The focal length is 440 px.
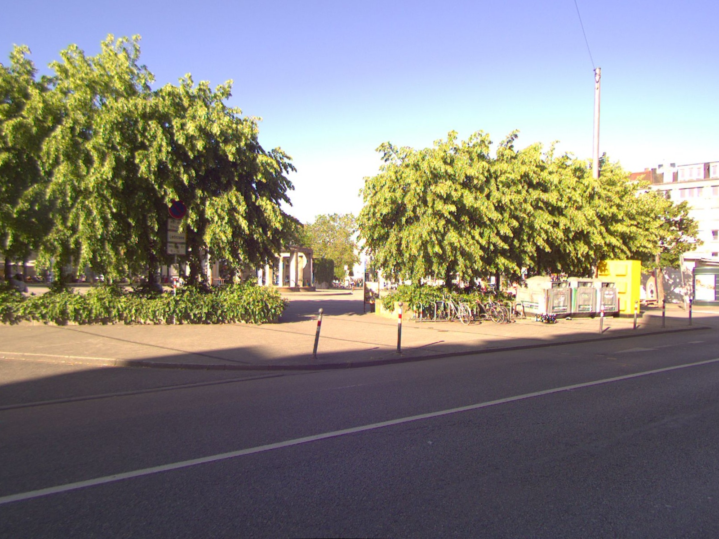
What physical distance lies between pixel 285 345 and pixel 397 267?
8832mm

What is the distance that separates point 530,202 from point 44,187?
54.6 ft

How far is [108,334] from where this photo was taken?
10519 millimetres

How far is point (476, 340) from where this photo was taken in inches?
443

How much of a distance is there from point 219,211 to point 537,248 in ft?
47.8

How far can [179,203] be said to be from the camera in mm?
13411

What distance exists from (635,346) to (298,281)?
32.4m

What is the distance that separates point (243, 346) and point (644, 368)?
7499mm

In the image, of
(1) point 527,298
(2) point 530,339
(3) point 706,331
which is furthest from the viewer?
(1) point 527,298

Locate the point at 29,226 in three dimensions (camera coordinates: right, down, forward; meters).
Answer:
(-9.04, -1.12, 11.72)

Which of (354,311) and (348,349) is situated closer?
(348,349)

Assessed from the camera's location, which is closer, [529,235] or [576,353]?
[576,353]

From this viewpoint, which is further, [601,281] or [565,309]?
[601,281]

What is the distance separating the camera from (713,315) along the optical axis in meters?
21.1

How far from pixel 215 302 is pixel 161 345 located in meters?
4.46

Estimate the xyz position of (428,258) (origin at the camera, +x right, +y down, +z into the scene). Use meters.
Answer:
(2.66, -0.42, 17.47)

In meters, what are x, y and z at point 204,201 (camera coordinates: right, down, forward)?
(-4.43, -1.87, 12.47)

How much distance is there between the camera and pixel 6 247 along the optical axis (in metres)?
12.2

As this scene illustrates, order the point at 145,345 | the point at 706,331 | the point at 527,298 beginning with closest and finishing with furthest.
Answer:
the point at 145,345, the point at 706,331, the point at 527,298

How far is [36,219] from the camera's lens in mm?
12653

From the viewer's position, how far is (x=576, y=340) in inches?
475

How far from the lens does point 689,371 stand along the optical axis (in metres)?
7.71

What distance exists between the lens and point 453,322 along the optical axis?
48.6 ft
